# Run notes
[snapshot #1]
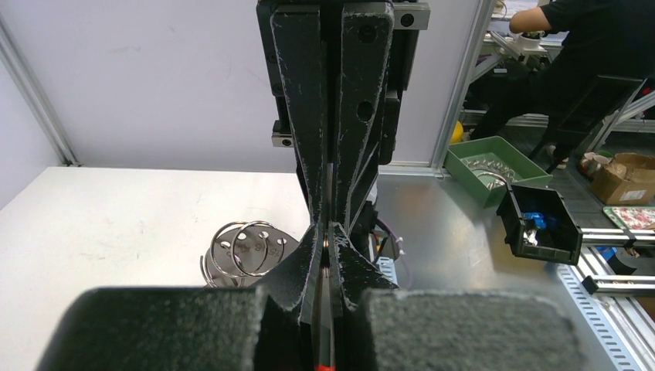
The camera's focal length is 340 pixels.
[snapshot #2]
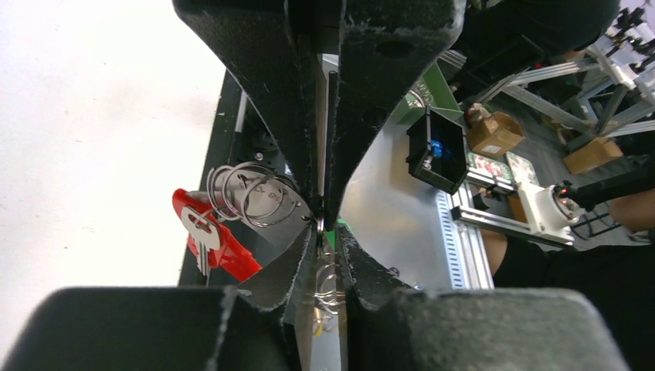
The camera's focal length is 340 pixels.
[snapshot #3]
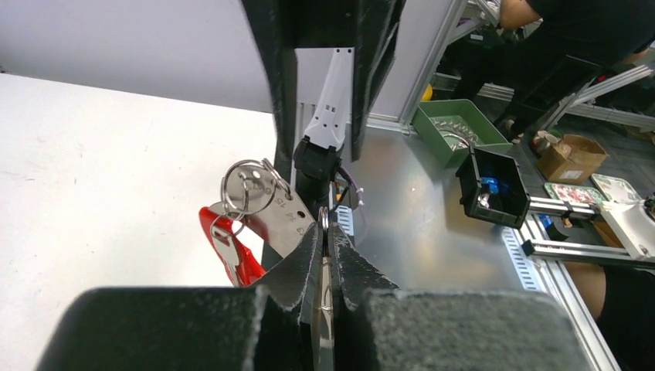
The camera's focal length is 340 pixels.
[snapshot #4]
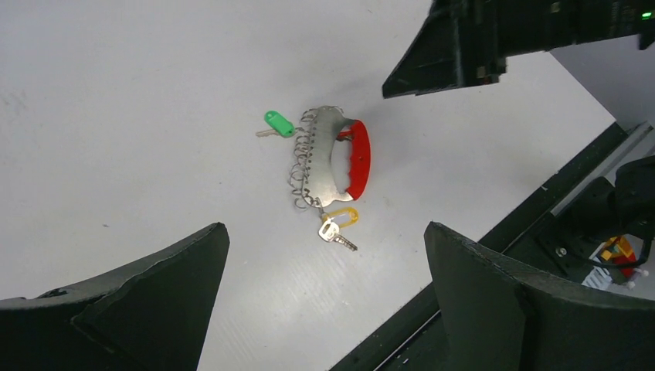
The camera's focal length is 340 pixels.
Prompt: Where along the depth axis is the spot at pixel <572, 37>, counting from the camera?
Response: 251 mm.

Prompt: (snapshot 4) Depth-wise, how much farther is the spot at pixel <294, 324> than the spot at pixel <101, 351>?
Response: 301 mm.

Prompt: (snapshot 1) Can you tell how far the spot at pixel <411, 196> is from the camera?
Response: 829 mm.

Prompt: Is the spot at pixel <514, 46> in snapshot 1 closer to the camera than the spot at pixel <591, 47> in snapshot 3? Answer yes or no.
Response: No.

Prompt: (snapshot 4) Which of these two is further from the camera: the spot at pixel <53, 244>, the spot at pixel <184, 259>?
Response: The spot at pixel <53, 244>.

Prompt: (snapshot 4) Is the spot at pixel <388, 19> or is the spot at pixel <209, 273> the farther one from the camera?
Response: The spot at pixel <388, 19>.

